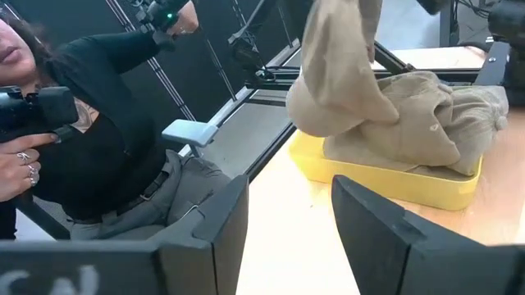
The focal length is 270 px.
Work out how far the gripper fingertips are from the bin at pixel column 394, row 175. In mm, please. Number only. 285
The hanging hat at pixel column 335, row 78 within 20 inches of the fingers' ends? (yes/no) Yes.
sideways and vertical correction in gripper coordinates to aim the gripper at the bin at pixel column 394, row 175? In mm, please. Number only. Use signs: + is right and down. (161, 101)
